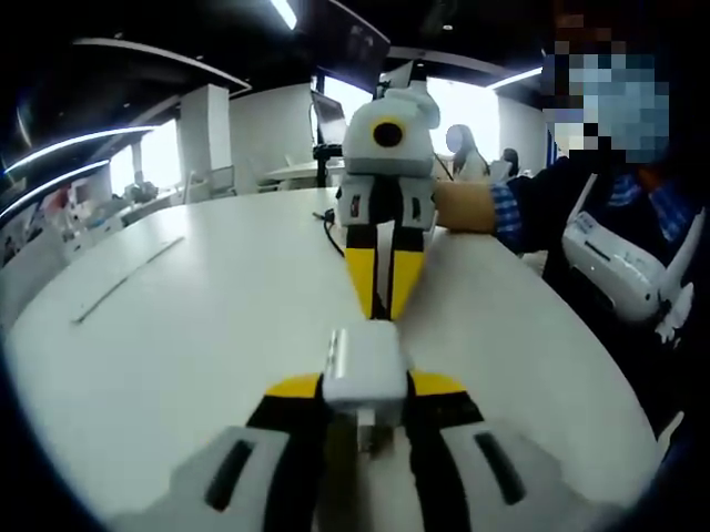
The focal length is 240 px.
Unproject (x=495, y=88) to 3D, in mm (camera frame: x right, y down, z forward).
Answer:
(2965, -3903, 3378)

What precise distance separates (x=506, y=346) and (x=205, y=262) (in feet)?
1.14

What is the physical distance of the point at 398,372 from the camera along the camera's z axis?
0.295 feet

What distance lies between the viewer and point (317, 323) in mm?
170

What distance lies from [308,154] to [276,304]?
490.9 centimetres

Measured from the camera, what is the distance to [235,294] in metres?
0.20

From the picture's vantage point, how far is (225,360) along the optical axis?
0.13m

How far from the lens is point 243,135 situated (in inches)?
161.67

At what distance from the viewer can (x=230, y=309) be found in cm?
18.1

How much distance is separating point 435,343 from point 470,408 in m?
0.08

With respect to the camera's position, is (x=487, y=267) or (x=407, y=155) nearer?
(x=407, y=155)

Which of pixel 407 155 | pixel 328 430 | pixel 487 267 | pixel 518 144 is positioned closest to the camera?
pixel 328 430

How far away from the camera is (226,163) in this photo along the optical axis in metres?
3.77

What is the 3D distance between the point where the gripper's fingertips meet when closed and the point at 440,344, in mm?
61

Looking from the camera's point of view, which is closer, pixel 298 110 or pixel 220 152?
pixel 220 152

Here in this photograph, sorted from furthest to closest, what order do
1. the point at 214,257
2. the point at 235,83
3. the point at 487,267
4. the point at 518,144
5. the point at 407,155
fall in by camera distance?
the point at 518,144, the point at 235,83, the point at 214,257, the point at 487,267, the point at 407,155

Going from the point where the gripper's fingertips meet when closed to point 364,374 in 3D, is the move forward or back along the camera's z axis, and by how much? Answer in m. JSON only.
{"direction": "back", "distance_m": 0.035}

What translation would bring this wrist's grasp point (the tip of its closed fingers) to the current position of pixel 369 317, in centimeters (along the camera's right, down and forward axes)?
(0.8, -1.8, 1.9)

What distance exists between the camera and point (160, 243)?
0.36 m

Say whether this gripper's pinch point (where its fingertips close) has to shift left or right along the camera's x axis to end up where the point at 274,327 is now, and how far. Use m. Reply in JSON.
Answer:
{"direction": "left", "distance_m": 0.062}

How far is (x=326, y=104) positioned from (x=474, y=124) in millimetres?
4642

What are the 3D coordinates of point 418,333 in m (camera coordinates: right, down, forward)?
(0.041, 0.048, 0.158)

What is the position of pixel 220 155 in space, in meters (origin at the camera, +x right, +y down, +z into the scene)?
(-2.675, -2.086, 3.513)

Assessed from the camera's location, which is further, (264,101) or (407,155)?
(264,101)

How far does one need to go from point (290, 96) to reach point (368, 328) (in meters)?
5.38

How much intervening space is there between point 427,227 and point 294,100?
525.6 centimetres

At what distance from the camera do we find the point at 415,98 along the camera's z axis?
160mm
